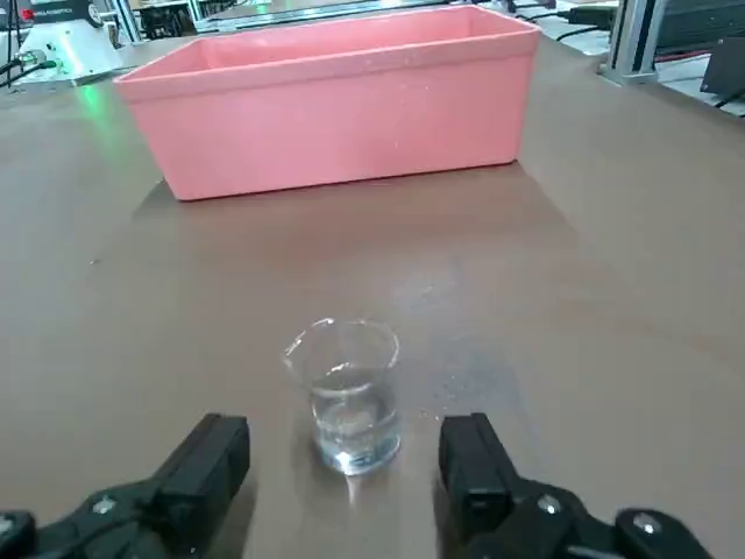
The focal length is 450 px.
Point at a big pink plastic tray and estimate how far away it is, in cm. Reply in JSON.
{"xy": [336, 99], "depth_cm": 34.1}
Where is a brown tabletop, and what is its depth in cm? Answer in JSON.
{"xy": [629, 304], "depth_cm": 22.9}
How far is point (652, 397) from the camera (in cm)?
18.2
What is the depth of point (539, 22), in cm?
103.9
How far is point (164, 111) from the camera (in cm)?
33.9
